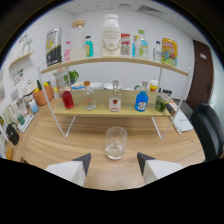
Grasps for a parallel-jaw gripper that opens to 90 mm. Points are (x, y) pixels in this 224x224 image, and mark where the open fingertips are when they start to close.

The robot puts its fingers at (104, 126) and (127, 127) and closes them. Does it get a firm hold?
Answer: No

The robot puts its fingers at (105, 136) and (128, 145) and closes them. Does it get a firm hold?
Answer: Yes

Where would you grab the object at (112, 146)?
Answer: [[103, 139], [129, 140]]

